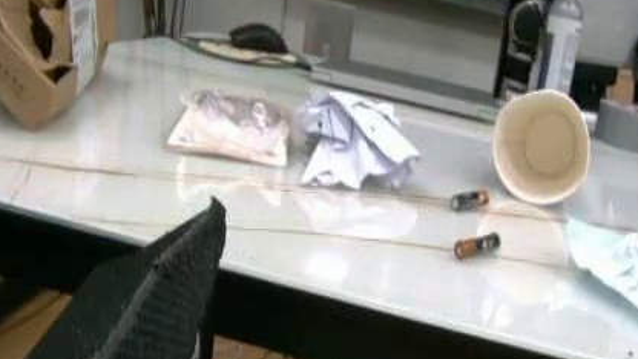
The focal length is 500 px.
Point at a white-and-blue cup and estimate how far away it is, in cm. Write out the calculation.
Pixel: (543, 146)
Opposite edges: (493, 147), (589, 147)
Size in the image = 589 − 493 = 96 px
Physical size ≈ 9.0 cm
Depth = focal length × physical size ÷ size in the image = 500 × 9.0 ÷ 96 = 46.9 cm
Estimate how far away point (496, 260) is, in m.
0.364
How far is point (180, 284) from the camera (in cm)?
9.8
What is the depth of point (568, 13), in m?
0.798
